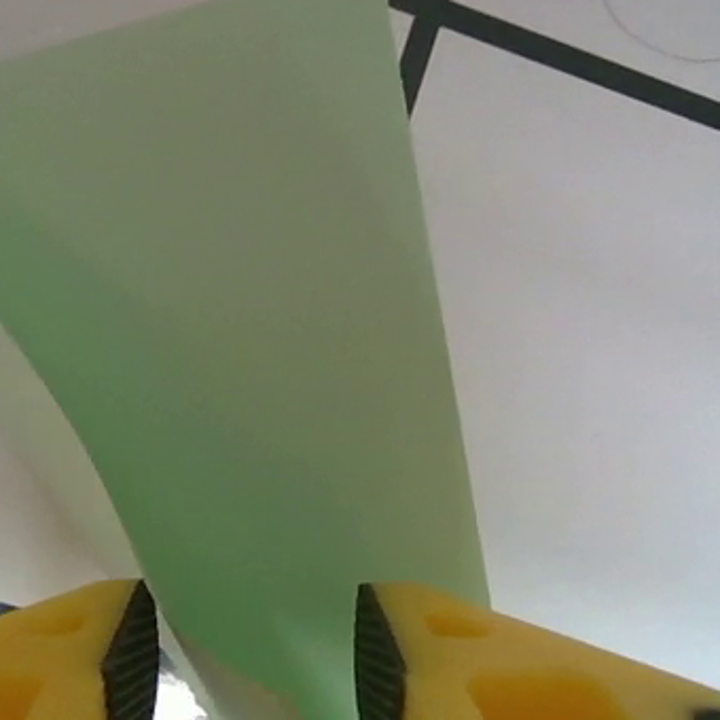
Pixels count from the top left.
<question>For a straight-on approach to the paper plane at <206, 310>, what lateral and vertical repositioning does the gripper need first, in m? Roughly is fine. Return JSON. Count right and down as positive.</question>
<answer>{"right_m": -0.01, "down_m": -0.02}</answer>
